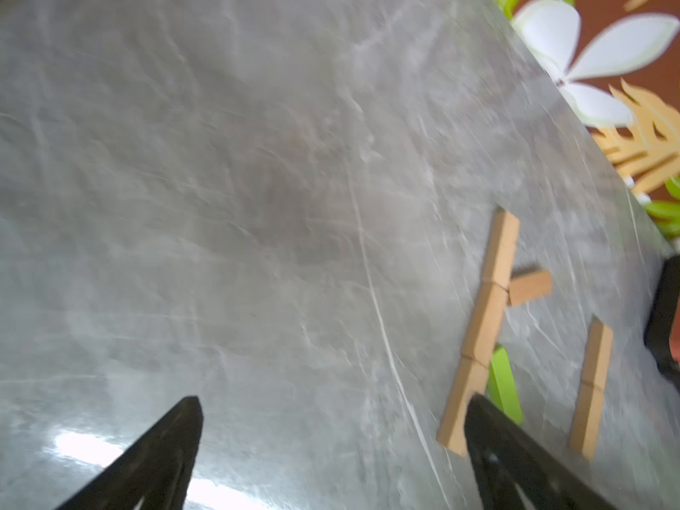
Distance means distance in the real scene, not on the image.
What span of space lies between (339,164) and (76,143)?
0.174 meters

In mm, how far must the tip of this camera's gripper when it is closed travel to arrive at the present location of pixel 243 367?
121

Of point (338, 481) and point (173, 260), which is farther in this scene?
point (338, 481)

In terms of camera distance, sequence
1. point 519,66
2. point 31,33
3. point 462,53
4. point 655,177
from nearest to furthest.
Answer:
point 31,33
point 462,53
point 519,66
point 655,177

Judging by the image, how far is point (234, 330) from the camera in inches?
7.68

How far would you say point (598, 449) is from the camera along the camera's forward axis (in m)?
0.378

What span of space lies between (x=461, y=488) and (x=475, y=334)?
0.133m

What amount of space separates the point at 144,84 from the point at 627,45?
1.790 ft

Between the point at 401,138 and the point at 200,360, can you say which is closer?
the point at 200,360

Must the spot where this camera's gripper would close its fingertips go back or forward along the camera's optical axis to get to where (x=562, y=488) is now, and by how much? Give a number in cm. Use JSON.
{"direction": "back", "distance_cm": 3.4}

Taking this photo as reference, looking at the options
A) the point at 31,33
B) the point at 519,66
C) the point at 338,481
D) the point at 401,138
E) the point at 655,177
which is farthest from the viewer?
the point at 655,177

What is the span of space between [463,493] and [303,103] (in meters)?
0.356

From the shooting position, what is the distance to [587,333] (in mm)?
387

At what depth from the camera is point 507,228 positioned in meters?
0.309

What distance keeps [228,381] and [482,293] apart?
0.248m

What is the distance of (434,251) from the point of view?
28.1cm

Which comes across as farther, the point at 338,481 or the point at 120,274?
the point at 338,481

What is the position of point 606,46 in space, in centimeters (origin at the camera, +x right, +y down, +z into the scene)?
(34.6, -25.5, 37.9)

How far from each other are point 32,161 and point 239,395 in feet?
0.582

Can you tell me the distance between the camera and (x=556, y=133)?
0.394 meters

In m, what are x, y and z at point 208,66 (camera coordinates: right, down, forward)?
(-0.094, -0.127, 0.201)

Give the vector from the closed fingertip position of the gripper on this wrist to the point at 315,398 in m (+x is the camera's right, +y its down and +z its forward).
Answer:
(-0.016, 0.052, 0.121)

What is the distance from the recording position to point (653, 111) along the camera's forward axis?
0.414 metres

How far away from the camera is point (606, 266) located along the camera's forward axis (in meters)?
0.424

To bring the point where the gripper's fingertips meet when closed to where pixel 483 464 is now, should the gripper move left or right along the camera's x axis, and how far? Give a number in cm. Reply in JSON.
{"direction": "right", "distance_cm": 4.5}

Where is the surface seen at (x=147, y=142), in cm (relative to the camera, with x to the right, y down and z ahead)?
(-12.5, -6.8, 18.0)

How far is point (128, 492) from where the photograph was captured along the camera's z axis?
0.062 m
